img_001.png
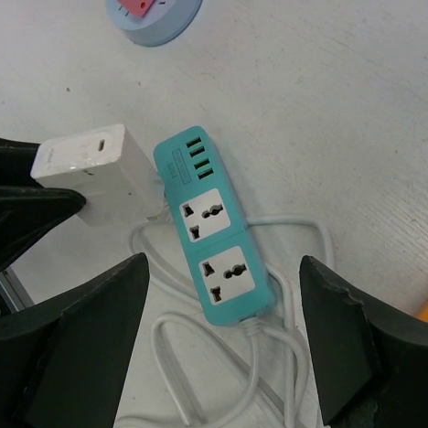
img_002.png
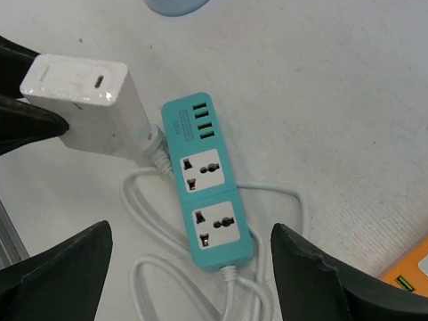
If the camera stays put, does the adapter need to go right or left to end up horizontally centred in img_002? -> Right.
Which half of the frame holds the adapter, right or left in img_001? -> Left.
